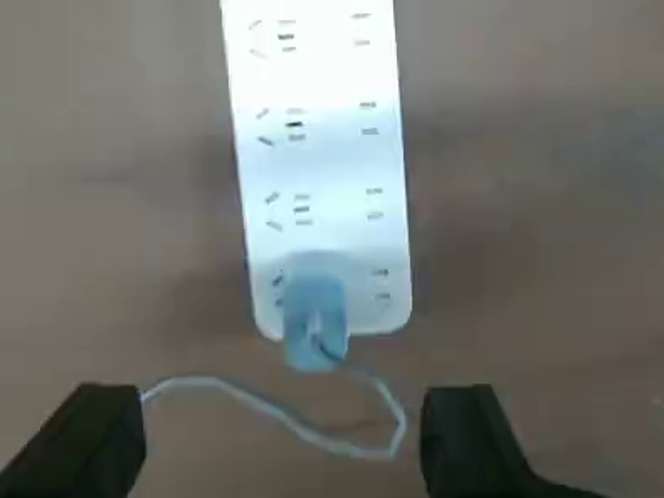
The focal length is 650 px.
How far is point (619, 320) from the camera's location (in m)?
0.365

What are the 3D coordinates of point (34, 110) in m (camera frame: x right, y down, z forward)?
(-0.154, -0.072, 0.329)

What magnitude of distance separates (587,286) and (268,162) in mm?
187

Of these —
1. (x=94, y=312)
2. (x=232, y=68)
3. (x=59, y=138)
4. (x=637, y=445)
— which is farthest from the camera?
(x=637, y=445)

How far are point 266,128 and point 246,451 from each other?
18.8cm

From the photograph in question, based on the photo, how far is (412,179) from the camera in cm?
34.2

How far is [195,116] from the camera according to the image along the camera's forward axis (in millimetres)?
331

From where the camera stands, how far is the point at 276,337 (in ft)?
1.116

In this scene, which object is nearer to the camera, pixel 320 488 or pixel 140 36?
pixel 140 36

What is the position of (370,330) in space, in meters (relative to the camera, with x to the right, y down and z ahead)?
(0.020, 0.041, 0.340)

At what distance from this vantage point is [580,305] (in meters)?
0.362

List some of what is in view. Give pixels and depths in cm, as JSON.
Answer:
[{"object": "phone charger", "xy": [315, 327], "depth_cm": 29.5}, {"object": "power strip", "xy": [310, 106], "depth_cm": 31.0}]

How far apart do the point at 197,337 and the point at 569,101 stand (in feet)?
0.772

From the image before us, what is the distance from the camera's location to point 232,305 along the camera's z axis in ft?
1.176

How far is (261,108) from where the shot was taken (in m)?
0.311

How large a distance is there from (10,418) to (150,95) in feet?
0.660

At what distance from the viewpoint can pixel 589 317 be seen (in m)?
0.364

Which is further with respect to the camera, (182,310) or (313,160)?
(182,310)
